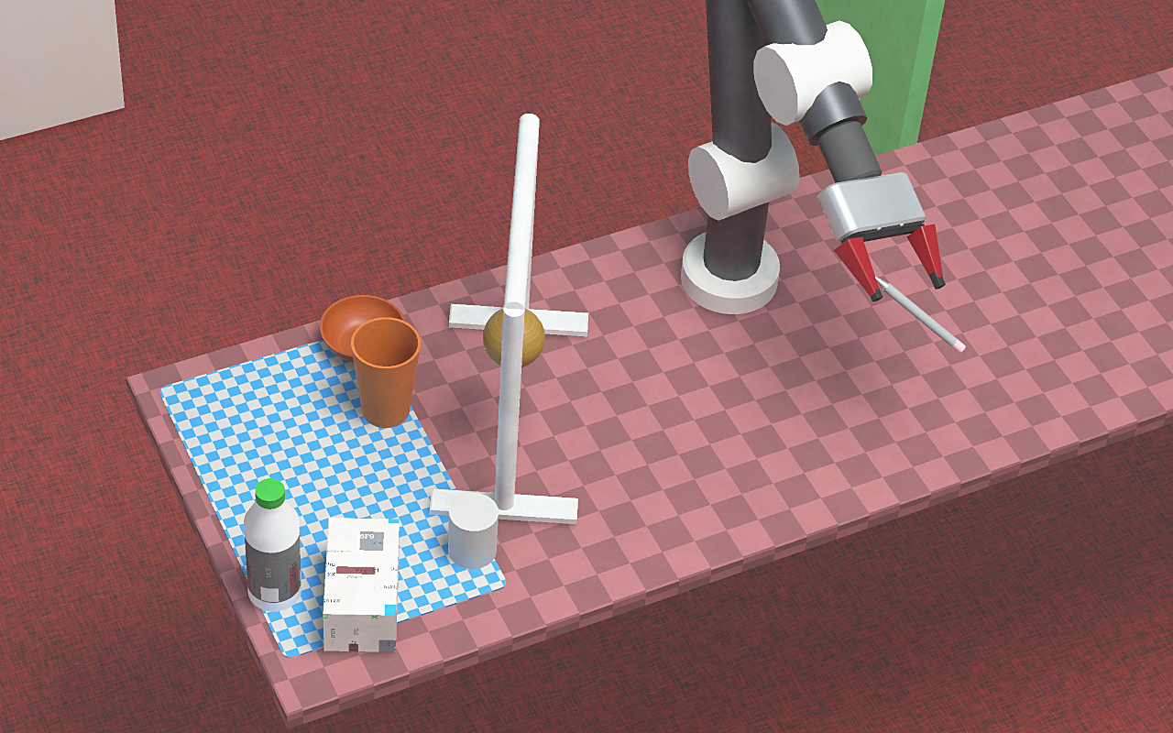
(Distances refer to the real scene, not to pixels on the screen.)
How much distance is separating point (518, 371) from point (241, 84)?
1.923 metres

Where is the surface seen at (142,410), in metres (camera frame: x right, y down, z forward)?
(-0.496, 0.050, 3.069)

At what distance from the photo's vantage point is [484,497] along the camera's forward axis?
2.922 m

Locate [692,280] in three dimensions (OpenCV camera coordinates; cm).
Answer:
(12.3, -10.0, 320.6)

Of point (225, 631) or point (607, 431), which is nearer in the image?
point (607, 431)

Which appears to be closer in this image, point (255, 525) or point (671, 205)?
point (255, 525)

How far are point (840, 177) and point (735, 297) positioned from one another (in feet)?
1.098

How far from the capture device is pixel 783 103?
114.82 inches

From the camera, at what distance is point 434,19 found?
15.580 ft

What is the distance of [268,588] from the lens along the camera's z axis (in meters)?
2.858

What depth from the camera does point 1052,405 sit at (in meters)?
3.148

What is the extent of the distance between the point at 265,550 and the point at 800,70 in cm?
74.8

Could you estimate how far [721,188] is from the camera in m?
3.075

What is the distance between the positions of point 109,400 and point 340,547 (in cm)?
134.6

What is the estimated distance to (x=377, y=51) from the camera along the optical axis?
4.685m

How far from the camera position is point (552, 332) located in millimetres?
3170

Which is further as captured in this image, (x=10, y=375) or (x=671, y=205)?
(x=671, y=205)
